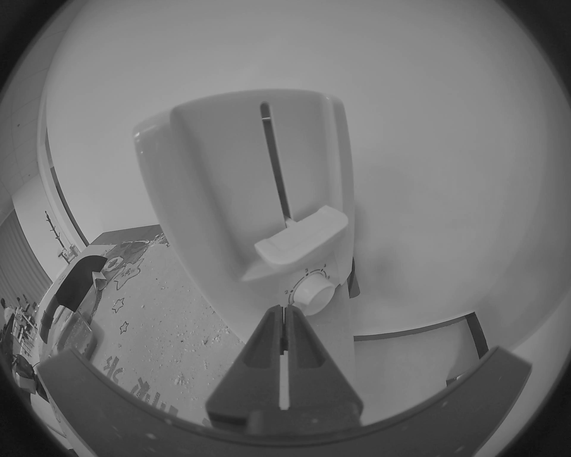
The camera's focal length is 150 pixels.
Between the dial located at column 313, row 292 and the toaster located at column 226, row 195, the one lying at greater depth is the dial.
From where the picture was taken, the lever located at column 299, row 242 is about 7 centimeters away.
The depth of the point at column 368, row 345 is 56 centimeters.
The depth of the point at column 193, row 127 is 4 centimeters.
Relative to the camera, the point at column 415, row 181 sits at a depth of 21 centimeters.
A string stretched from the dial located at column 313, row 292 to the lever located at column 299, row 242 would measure 4 centimeters.
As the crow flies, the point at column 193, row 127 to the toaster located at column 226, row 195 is 3 centimeters.
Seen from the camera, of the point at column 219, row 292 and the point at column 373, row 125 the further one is the point at column 373, row 125.
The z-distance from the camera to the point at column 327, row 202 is 9 centimeters.
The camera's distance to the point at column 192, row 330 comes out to 13 centimeters.
